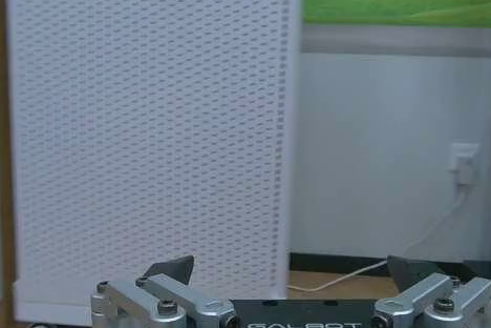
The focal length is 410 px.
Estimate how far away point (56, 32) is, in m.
0.769
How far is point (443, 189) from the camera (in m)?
1.270
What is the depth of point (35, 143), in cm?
80.1
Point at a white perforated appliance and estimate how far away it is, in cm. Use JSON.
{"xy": [155, 20], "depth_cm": 75.4}
